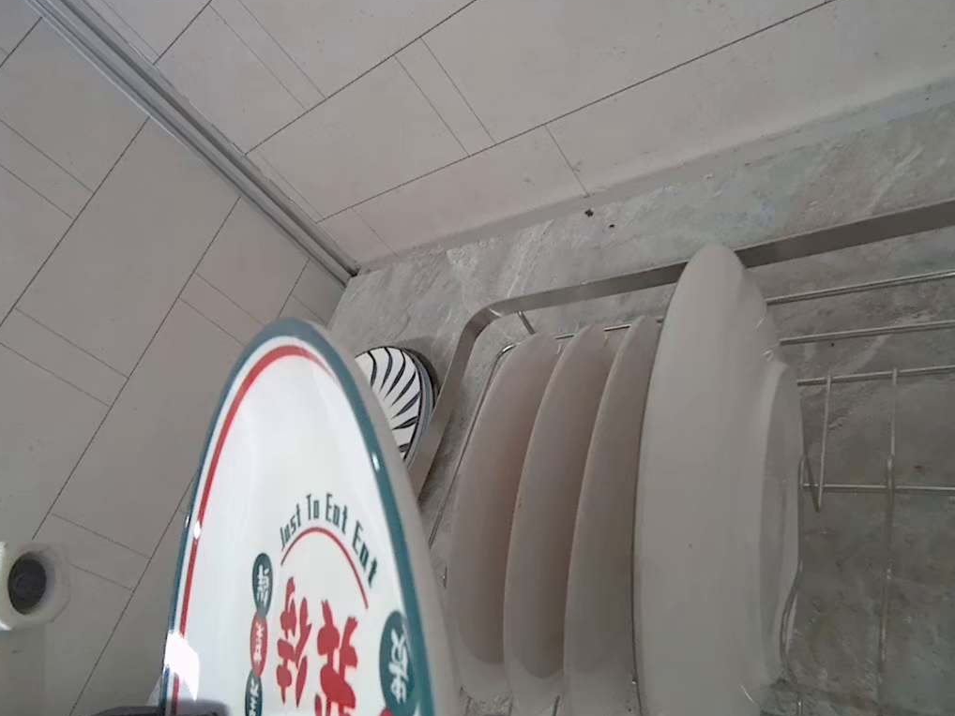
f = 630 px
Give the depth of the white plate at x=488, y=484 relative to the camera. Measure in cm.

26.5

